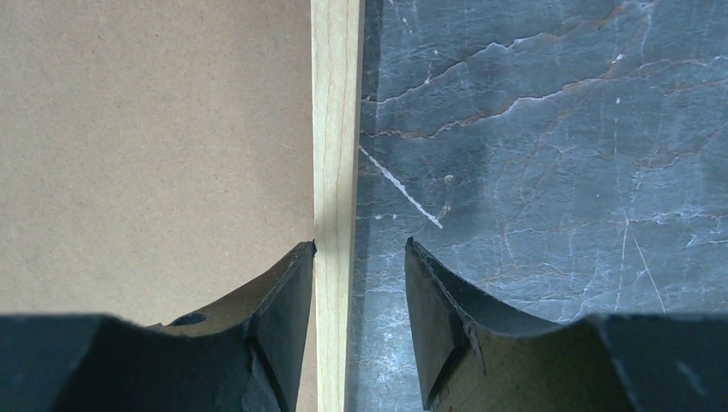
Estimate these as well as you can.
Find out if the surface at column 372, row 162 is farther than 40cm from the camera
No

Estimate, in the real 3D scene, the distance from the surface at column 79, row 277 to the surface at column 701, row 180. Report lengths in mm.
About 287mm

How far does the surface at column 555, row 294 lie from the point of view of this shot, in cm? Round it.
About 17cm

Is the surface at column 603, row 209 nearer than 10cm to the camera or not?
No

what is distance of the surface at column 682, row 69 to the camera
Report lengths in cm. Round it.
About 12cm

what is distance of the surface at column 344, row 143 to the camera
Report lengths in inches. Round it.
About 5in

